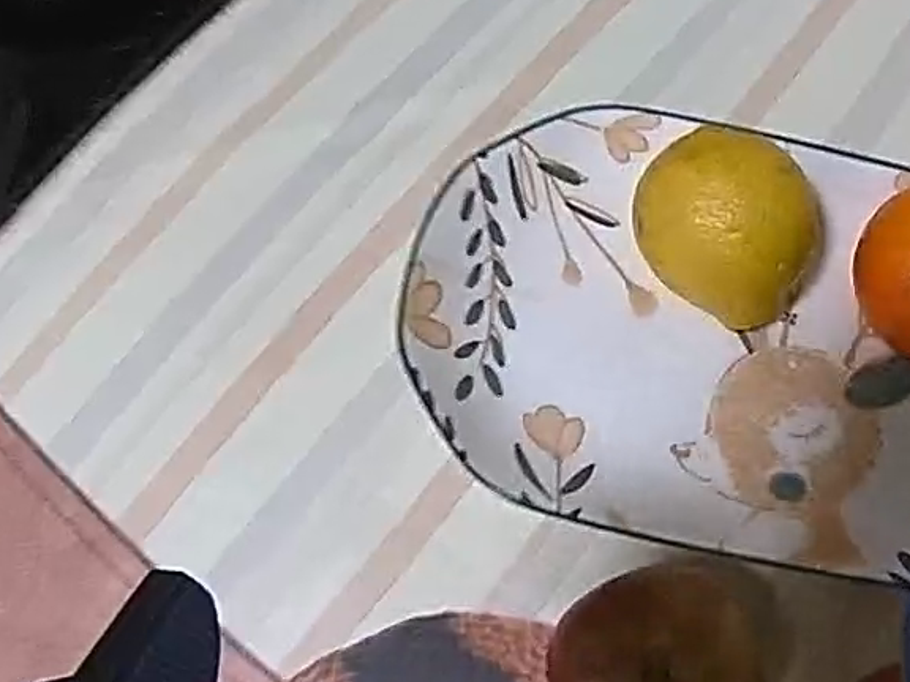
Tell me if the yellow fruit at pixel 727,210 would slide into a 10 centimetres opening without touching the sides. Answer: yes
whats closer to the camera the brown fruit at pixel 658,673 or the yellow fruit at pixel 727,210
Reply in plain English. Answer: Comparing the brown fruit at pixel 658,673 and the yellow fruit at pixel 727,210, the smaller distance from the camera belongs to the brown fruit.
